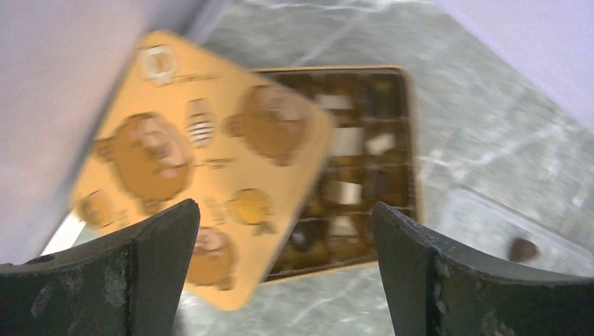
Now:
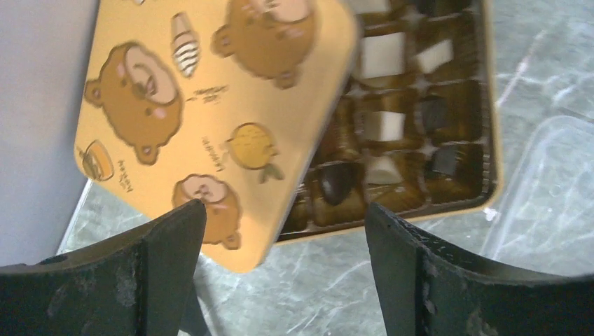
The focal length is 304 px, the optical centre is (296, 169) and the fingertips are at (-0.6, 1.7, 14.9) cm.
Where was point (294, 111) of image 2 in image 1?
[286, 182]
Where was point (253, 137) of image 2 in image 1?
[251, 200]
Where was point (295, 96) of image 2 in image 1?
[288, 172]
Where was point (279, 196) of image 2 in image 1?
[271, 246]
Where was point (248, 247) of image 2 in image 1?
[240, 287]
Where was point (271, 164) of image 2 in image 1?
[266, 222]
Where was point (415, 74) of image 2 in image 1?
[368, 156]
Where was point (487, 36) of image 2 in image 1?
[412, 130]
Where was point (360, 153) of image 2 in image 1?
[326, 212]
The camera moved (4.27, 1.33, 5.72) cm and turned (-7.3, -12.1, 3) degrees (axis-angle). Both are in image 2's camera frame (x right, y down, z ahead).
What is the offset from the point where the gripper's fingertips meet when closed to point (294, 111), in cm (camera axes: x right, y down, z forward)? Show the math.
Same point in image 1: (286, 182)
Lens distortion: small
Corrected for the turn = (286, 182) rotated by (7.3, 12.1, -3) degrees = (351, 142)
Disparity in x = 351 - 294 = 57 px
Pixels from centre = 351 - 296 = 55 px
Depth = (focal length * move right - pixels from centre * move ahead) / disparity = (304 * 4.27 - 55 * 5.72) / 57 = (1298.08 - 314.6) / 57 = 983.48 / 57 = 17.3 cm
Right of the camera = (x - centre x) * depth / focal length = (294 - 296) * 17.3 / 304 = -0.1 cm
Down from the camera = (y - centre y) * depth / focal length = (111 - 169) * 17.3 / 304 = -3.3 cm
From the fingertips = (right, down, depth) - fingertips = (-0.1, -3.3, 17.3) - (-0.6, 1.7, 14.9) = (0.5, -5.0, 2.4) cm
Between the fingers? no
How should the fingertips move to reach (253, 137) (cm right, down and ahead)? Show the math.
Same point in image 1: (251, 200)
Lens distortion: small
Corrected for the turn = (251, 200) rotated by (7.3, 12.1, -3) degrees = (316, 162)
Disparity in x = 316 - 253 = 63 px
Pixels from centre = 316 - 296 = 20 px
Depth = (focal length * move right - pixels from centre * move ahead) / disparity = (304 * 4.27 - 20 * 5.72) / 63 = (1298.08 - 114.4) / 63 = 1183.68 / 63 = 18.8 cm
Right of the camera = (x - centre x) * depth / focal length = (253 - 296) * 18.8 / 304 = -2.7 cm
Down from the camera = (y - centre y) * depth / focal length = (137 - 169) * 18.8 / 304 = -2.0 cm
From the fingertips = (right, down, depth) - fingertips = (-2.7, -2.0, 18.8) - (-0.6, 1.7, 14.9) = (-2.1, -3.7, 3.9) cm
Between the fingers? no
